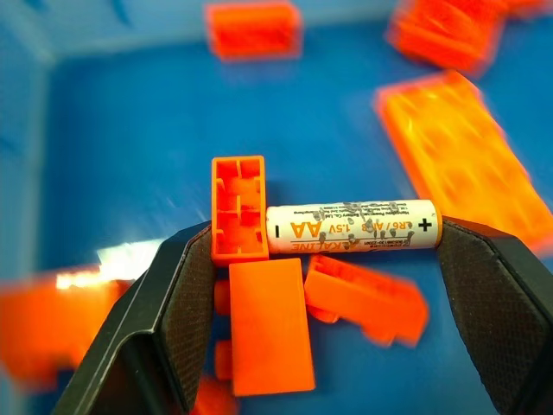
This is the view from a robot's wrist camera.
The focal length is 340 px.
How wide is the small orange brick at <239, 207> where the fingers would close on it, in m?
approx. 0.015 metres
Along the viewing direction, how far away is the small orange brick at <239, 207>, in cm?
approx. 9.7 centimetres
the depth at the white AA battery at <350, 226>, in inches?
approx. 3.9 inches
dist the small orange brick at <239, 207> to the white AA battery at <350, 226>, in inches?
approx. 1.3 inches
